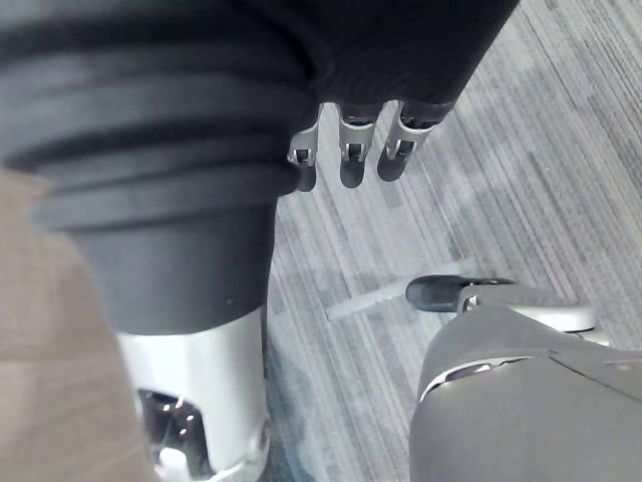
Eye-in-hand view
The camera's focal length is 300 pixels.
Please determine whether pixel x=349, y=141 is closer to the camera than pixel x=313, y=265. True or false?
true

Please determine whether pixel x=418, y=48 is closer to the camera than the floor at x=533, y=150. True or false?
true

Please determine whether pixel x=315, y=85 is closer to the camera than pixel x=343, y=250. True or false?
true

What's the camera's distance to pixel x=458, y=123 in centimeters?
Roughly 54.2 cm.

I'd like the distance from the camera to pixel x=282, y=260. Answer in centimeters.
Approximately 61.5 cm.

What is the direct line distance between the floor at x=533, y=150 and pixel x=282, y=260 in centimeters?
My estimate is 48.4 cm.

